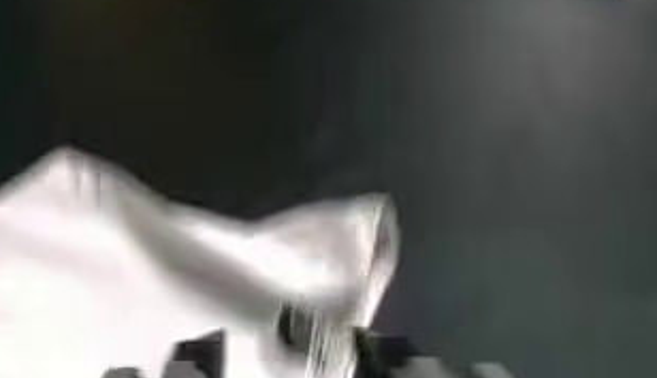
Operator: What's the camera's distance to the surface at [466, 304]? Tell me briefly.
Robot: Maybe 331 millimetres.
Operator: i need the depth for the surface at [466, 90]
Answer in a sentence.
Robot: It's about 477 millimetres away.
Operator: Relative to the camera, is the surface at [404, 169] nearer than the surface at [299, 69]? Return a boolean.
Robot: true
